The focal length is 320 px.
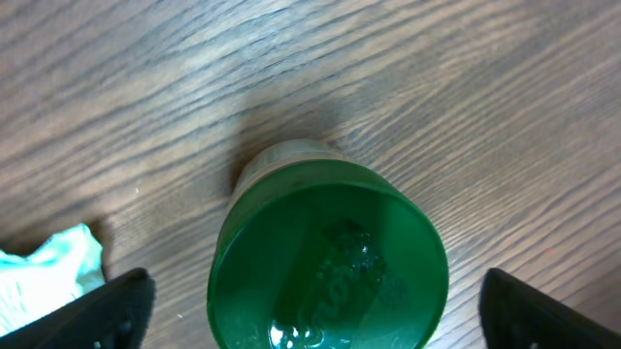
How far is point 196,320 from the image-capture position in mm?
170

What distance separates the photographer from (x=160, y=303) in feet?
0.543

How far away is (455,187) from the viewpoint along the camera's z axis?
174mm

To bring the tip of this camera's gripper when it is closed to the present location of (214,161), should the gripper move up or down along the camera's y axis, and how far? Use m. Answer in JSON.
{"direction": "up", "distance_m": 0.041}

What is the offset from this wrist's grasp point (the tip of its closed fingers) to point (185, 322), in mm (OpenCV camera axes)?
(-68, 46, 75)

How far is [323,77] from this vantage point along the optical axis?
0.496 feet

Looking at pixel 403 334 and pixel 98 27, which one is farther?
pixel 98 27

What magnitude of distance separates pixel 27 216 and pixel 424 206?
0.649 feet

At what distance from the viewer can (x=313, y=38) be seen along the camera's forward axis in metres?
0.147

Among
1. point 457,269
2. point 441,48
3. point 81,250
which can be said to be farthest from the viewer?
point 457,269

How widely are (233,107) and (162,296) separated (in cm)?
10.6

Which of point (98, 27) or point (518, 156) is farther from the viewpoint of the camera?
point (518, 156)

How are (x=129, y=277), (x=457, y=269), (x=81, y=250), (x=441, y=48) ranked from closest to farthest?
(x=129, y=277) < (x=81, y=250) < (x=441, y=48) < (x=457, y=269)

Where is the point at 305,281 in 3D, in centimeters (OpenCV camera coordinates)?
(-0.2, 2.8, 8.4)

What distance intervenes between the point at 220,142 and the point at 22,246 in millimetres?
107

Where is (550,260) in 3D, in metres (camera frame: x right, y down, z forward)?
(0.149, 0.053, 0.195)

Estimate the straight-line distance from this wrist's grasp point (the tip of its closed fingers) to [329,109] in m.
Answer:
0.090

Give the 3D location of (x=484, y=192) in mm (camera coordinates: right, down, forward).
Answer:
(98, 10, 177)

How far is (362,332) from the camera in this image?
0.088 meters

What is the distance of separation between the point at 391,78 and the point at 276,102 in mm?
58

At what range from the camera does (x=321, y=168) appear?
3.78 inches

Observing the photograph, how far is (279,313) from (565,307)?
2.65 inches

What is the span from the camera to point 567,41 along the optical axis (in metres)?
0.164

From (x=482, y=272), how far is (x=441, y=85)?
11.5cm

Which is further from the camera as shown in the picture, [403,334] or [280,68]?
[280,68]

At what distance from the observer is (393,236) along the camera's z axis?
8.5 cm

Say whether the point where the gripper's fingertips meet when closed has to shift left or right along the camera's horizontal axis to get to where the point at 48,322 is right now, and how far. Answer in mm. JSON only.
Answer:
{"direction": "left", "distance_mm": 52}
